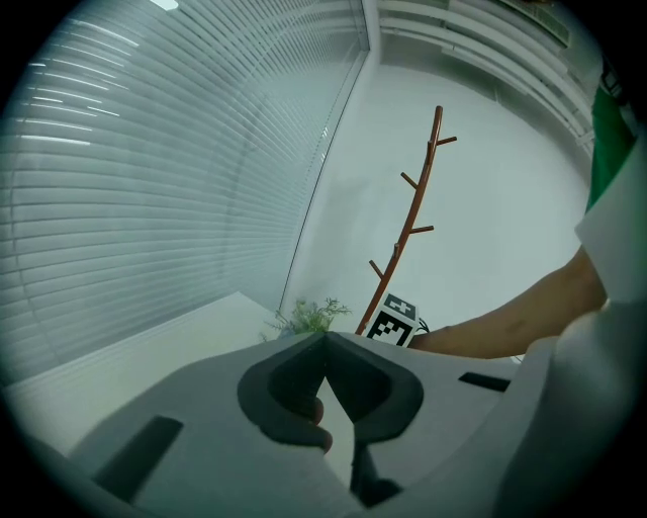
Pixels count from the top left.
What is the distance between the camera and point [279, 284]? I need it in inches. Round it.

31 in

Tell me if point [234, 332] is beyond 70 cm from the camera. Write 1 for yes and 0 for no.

0

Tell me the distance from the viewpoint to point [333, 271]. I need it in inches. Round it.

37 in

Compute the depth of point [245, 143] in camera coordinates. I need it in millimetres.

306 mm

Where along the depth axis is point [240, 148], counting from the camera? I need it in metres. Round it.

0.30 m

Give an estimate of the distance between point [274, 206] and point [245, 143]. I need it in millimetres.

242 mm

